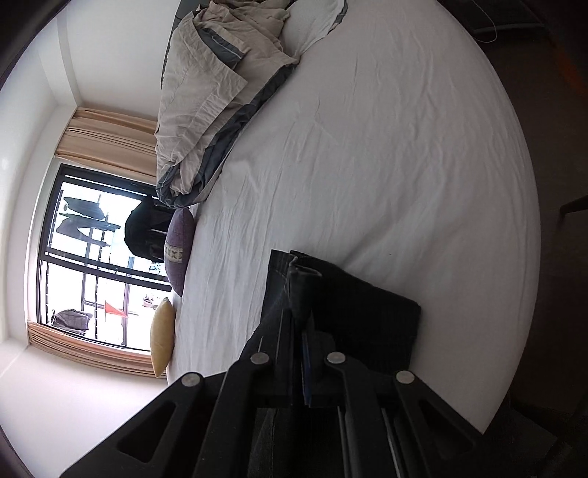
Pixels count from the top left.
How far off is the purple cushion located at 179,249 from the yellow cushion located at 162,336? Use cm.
approximately 47.5 centimeters

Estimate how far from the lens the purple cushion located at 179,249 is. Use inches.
approximately 39.1 inches

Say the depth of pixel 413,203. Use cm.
approximately 15.0 centimeters

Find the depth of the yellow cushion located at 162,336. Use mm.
approximately 994 millimeters

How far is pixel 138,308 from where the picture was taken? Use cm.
approximately 334.3 centimeters

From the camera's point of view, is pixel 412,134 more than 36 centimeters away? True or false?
false

